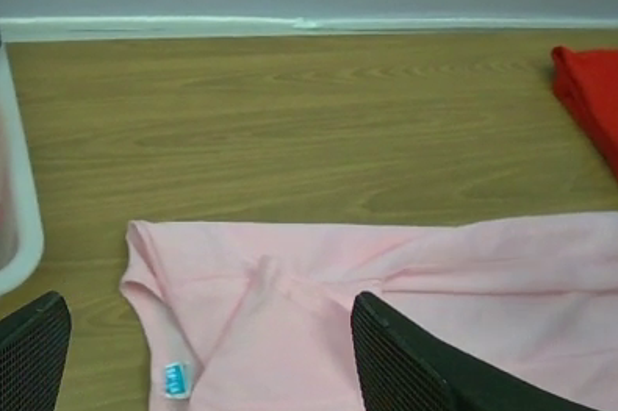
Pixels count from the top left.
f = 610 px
How far in front of the end effector tip, along its axis, is the white plastic basket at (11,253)?
Options: 323 millimeters | 1484 millimeters | 692 millimeters | 151 millimeters
151 millimeters
Do I correct left or right to get aligned with the white plastic basket?
Options: left | right
left
For alignment with the small blue neck label, what lateral step should the arm take?
Options: 33 millimeters to the right | 33 millimeters to the left
33 millimeters to the left
Looking down the gripper's axis, how far ahead of the tips is the small blue neck label?
Options: 62 millimeters | 120 millimeters
120 millimeters
